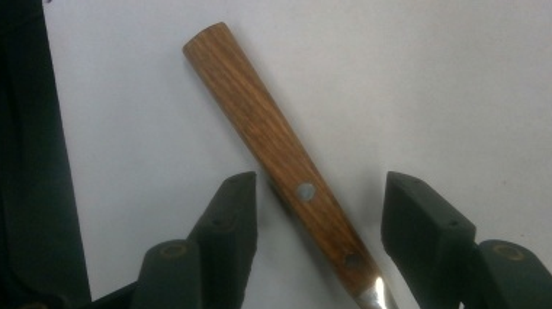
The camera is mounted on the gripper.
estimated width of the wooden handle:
14 mm
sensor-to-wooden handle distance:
102 mm
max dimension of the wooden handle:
98 mm
